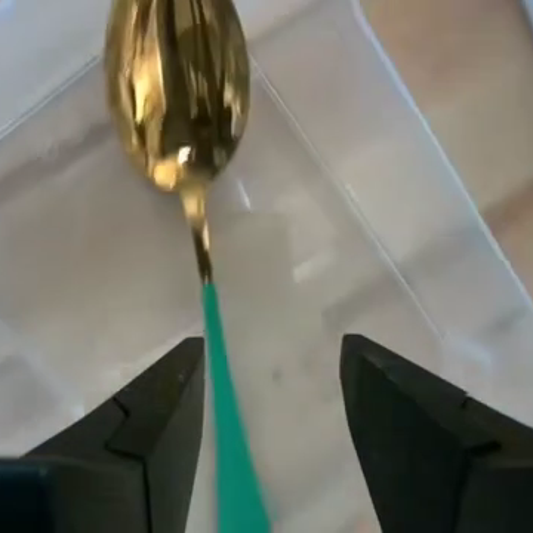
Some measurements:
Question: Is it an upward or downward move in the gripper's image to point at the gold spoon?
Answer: Up.

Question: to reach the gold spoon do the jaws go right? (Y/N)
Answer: N.

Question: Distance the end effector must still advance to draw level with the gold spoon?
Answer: 3.5 cm.

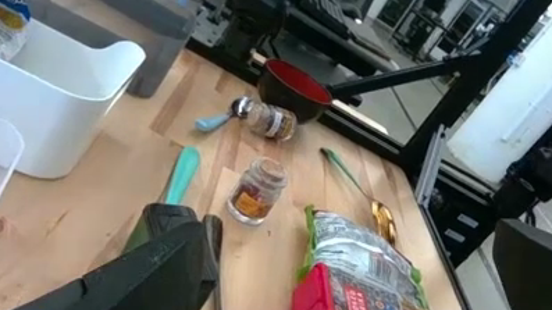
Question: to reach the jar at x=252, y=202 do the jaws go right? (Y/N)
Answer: N.

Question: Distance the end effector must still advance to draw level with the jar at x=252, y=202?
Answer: 28.8 cm.

